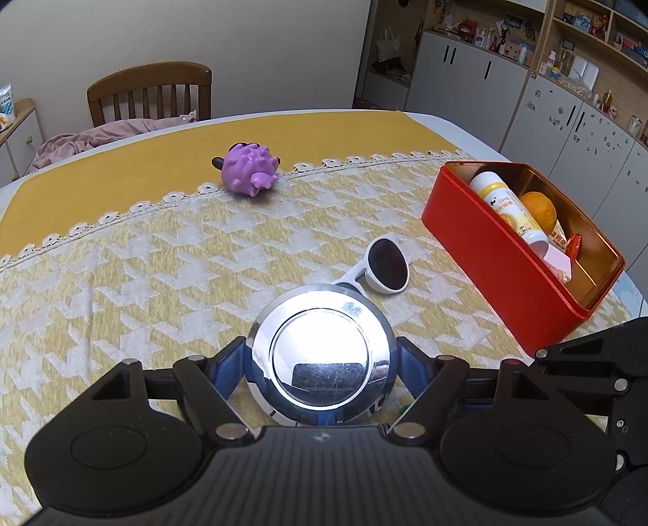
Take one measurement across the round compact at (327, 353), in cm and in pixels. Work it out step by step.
Physical size ≈ 6.6 cm
Edge pixels: (252, 355), (394, 353)
Size in pixels = √((394 − 252)² + (355 − 353)²) = 142 px
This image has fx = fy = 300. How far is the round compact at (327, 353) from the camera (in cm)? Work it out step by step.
Distance from the camera = focal length × physical size / size in pixels = 300 × 6.6 / 142 = 13.9 cm
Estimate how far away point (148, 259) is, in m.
0.210
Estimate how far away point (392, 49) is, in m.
2.373
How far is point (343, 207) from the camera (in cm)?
28.3
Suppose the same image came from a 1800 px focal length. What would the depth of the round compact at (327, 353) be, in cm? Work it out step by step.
Distance from the camera = focal length × physical size / size in pixels = 1800 × 6.6 / 142 = 83.7 cm
